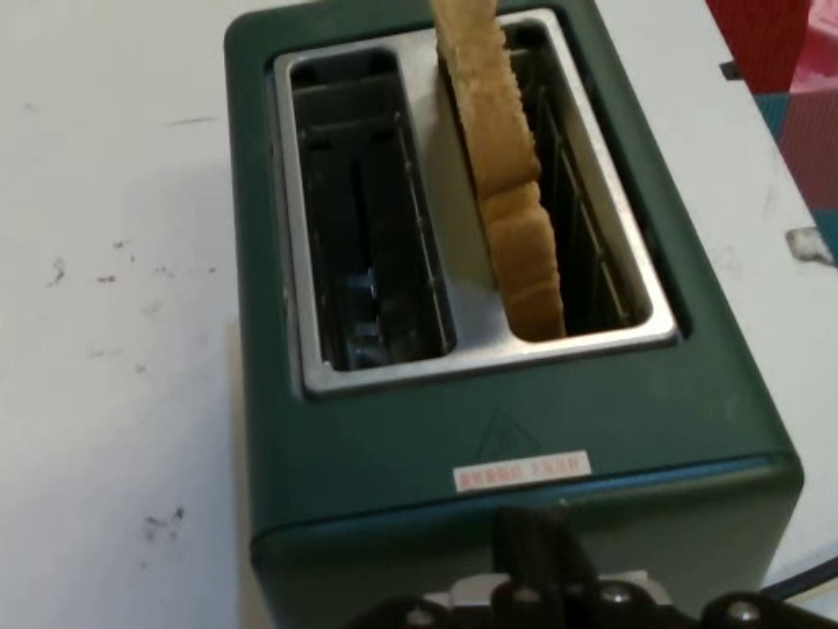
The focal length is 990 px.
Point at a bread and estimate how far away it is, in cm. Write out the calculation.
Location: (504, 182)
Opposite edges: (471, 175), (538, 159)
Apparent span = sqrt((538 - 471)**2 + (175 - 159)**2) = 69 px
Actual span ~ 1.7 cm
Depth = focal length * actual span / apparent span = 990 * 1.7 / 69 = 24.4 cm
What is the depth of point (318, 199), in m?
0.373
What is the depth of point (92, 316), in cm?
50.7
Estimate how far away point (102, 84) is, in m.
0.624
